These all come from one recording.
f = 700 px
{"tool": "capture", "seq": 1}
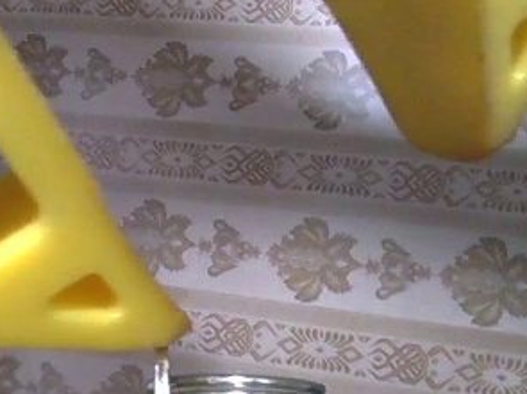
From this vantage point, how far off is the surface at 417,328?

56.3 centimetres

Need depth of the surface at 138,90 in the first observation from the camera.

61.2 centimetres

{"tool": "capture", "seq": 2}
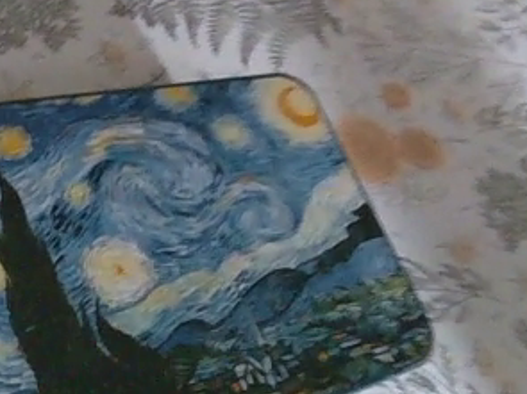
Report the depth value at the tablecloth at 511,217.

44.4 centimetres

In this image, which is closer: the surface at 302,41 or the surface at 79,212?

the surface at 79,212

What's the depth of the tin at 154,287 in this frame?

22.1 centimetres

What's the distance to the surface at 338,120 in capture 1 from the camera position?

59.1 centimetres

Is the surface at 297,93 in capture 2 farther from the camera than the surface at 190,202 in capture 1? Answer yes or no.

no

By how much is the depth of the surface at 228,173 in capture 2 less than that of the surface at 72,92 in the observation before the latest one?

36.1 centimetres

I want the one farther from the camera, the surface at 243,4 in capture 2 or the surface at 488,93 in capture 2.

the surface at 488,93 in capture 2

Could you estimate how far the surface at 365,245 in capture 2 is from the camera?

27.3 centimetres

